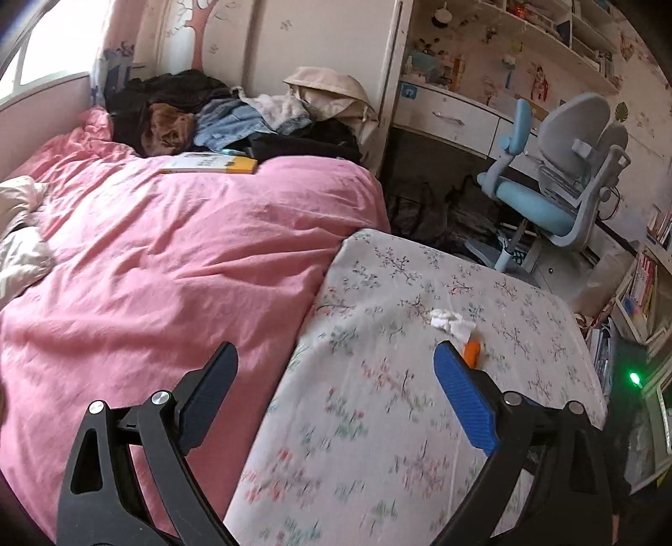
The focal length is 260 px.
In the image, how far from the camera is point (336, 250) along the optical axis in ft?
1.262

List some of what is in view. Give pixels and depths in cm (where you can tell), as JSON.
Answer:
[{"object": "bench", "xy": [445, 117], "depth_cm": 82.2}, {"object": "blue-and-grey chair", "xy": [559, 189]}, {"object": "pink duvet", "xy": [168, 260], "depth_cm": 26.8}, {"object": "orange scrap", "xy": [473, 351], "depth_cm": 26.7}, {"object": "tissue", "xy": [452, 321], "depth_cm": 30.7}, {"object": "book", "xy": [209, 164], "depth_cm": 54.6}]

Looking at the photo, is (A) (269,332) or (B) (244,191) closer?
(A) (269,332)

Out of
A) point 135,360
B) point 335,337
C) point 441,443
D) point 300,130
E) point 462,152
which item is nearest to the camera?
point 135,360

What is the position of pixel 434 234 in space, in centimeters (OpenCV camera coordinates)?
(55.0, -21.0, 133.0)

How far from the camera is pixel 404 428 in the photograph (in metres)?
0.201

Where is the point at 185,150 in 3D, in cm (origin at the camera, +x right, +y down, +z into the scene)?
(-50.8, -42.1, 70.5)

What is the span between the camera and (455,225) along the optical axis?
4.230ft

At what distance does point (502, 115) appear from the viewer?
28.72 inches

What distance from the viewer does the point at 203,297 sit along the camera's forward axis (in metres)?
0.228

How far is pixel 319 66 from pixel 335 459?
3.826ft

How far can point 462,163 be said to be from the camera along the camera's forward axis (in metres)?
1.307

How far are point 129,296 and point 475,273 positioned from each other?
1.660 feet

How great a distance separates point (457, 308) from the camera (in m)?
0.346

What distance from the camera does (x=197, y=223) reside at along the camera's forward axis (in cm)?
31.7

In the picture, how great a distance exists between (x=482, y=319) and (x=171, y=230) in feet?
1.512

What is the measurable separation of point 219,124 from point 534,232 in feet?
5.308

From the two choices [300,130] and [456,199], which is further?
[456,199]
